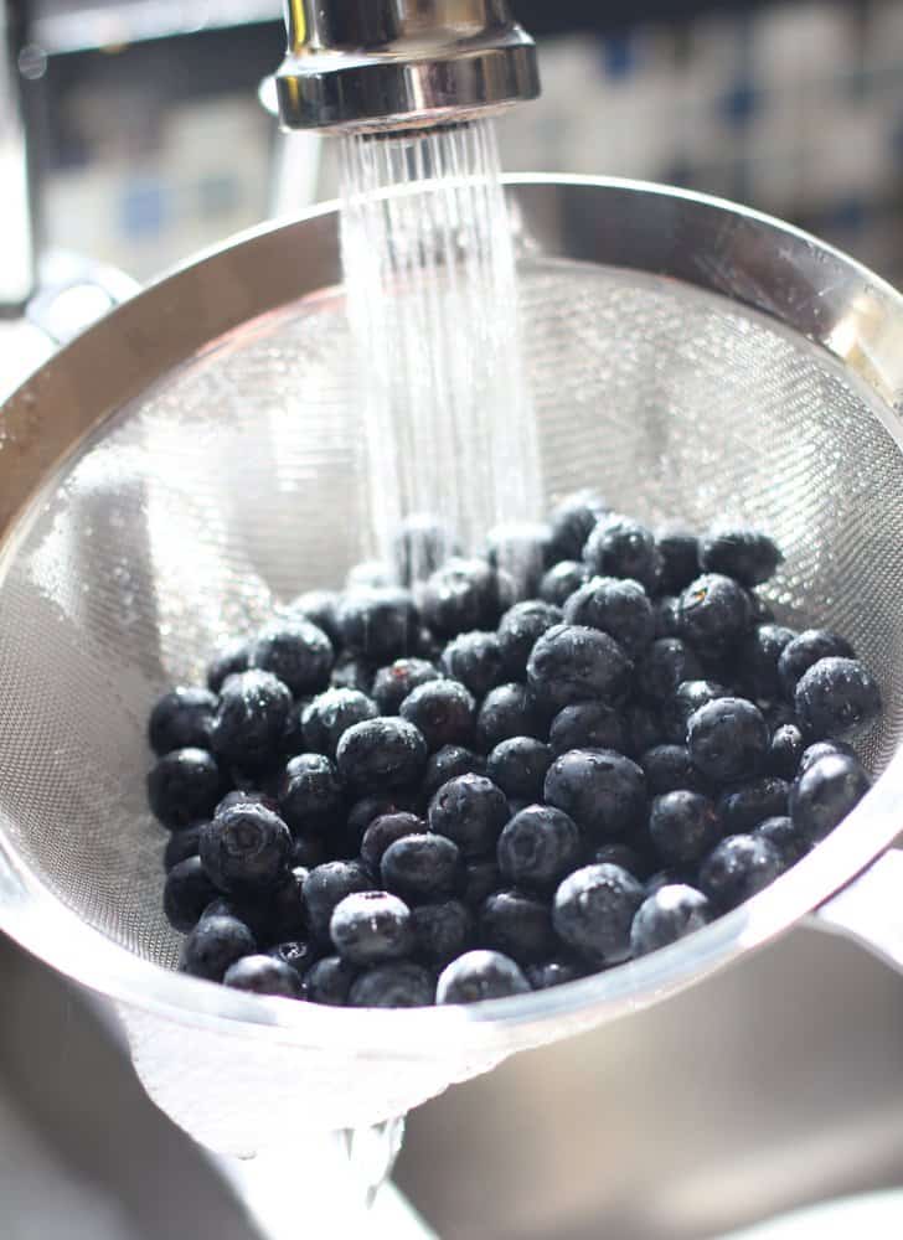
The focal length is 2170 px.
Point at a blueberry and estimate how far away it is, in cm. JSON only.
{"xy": [578, 667], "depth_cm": 33.6}
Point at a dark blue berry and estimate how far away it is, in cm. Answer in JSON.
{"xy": [598, 791], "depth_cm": 31.9}
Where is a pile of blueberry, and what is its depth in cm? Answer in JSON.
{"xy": [500, 764], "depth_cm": 33.3}
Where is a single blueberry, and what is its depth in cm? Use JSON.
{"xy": [598, 912], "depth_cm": 30.2}
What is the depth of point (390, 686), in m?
0.354
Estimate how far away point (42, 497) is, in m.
0.357
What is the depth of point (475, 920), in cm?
31.9
